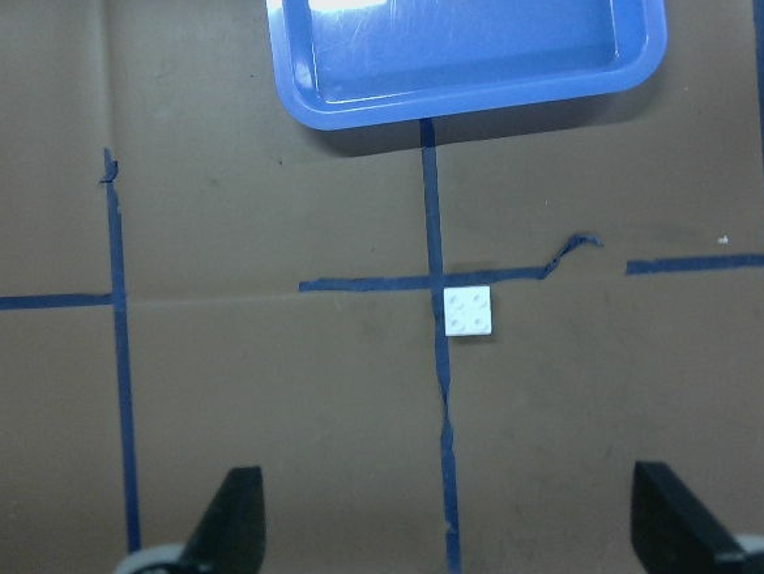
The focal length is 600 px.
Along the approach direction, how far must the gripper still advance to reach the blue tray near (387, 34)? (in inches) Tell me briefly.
11.8 inches ahead.
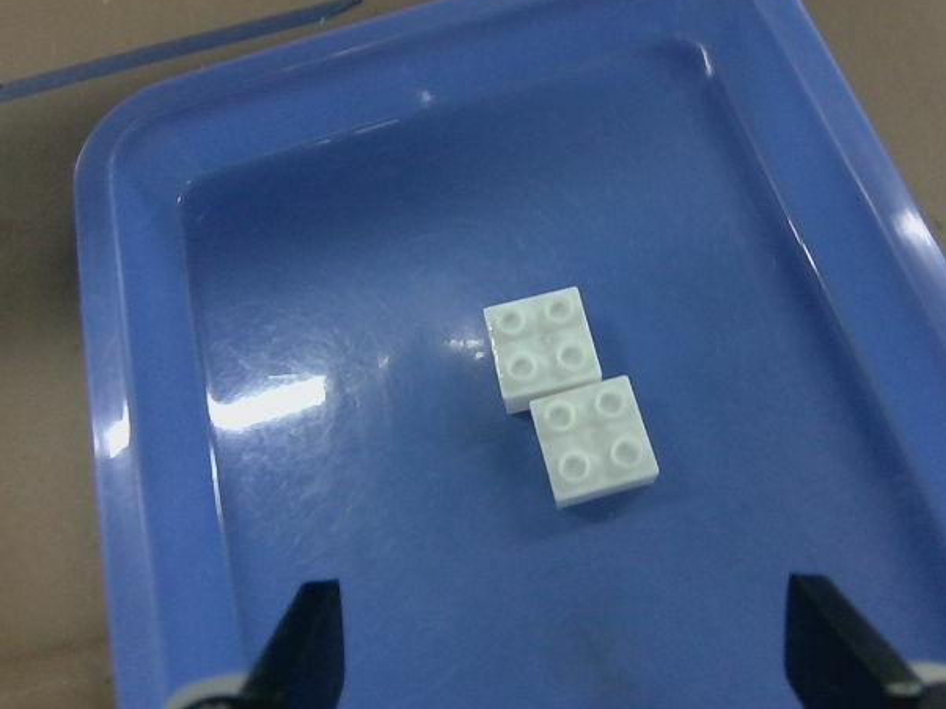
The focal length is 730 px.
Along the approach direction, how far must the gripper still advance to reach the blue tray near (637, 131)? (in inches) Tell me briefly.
5.1 inches ahead.
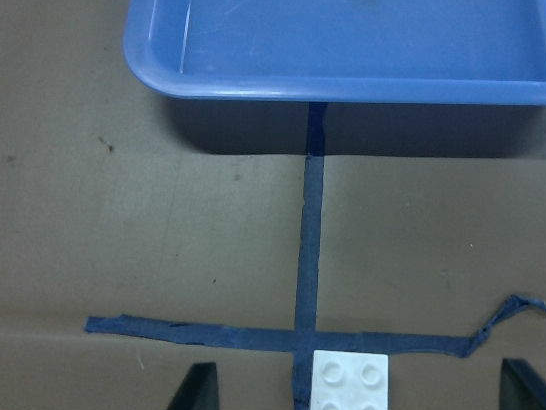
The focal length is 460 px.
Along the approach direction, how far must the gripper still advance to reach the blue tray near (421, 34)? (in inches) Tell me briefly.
5.5 inches ahead.
